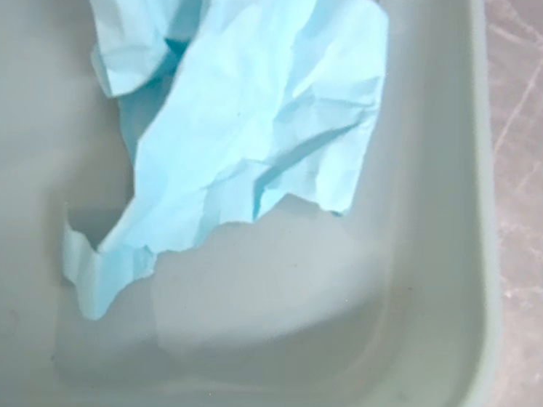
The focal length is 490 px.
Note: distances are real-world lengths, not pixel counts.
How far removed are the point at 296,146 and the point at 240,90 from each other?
0.057 ft

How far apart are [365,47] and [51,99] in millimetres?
70

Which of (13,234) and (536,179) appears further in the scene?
(536,179)

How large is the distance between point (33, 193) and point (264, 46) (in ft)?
0.185

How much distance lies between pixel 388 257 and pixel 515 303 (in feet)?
0.162

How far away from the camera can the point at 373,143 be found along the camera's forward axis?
0.121 meters

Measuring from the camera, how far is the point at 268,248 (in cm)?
11.0

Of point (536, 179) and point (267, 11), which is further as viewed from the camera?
point (536, 179)

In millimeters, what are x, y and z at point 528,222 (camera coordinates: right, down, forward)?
(66, 5, 146)

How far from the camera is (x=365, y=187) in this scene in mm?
119

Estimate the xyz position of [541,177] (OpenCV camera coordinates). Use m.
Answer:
(0.069, -0.006, 0.146)

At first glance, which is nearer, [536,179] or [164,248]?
[164,248]

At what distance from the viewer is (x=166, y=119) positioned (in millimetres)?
94

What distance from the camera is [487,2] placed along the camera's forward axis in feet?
0.456

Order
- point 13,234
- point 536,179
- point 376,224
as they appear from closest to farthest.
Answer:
1. point 13,234
2. point 376,224
3. point 536,179

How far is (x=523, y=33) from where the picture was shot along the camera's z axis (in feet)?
0.466

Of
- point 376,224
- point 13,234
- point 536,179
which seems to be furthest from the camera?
point 536,179

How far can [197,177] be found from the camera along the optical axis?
101 mm

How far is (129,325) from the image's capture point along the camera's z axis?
0.099 meters

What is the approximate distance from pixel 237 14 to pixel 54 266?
2.40 inches

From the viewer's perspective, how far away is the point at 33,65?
98mm

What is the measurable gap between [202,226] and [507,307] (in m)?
0.090

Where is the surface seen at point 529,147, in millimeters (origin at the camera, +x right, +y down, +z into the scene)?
(65, -13, 145)
